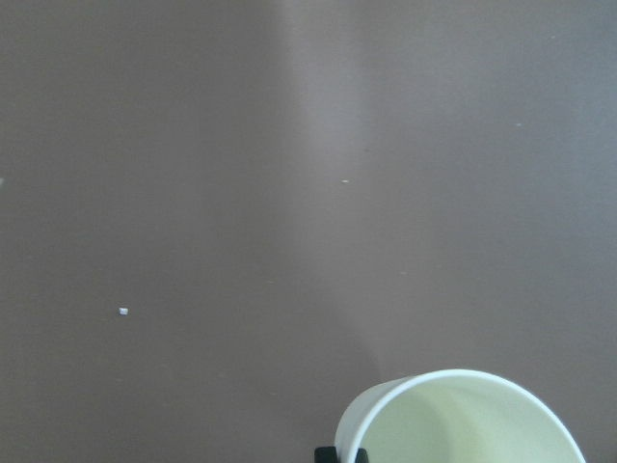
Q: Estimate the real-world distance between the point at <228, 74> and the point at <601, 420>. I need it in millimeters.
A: 287
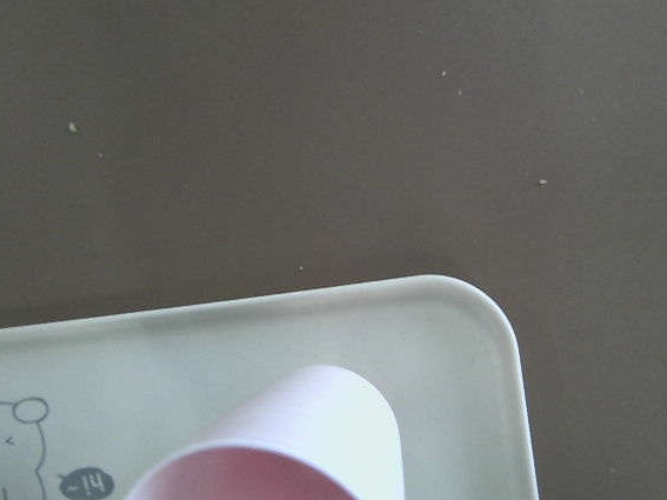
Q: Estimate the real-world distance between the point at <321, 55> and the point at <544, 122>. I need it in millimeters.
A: 99
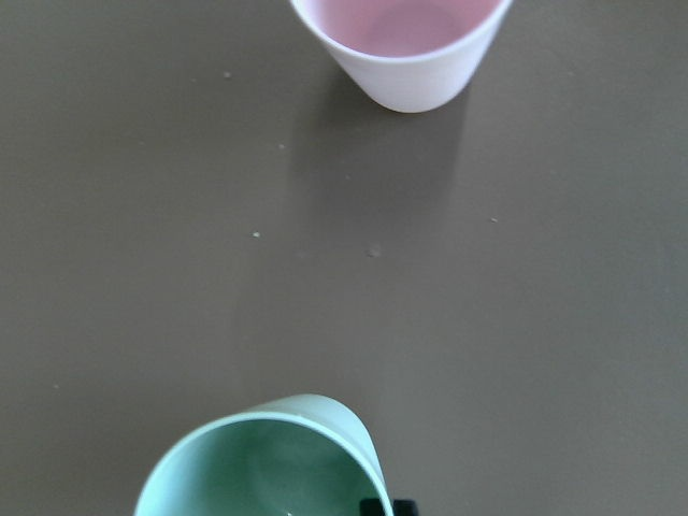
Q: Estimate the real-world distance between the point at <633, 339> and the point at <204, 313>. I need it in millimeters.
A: 198
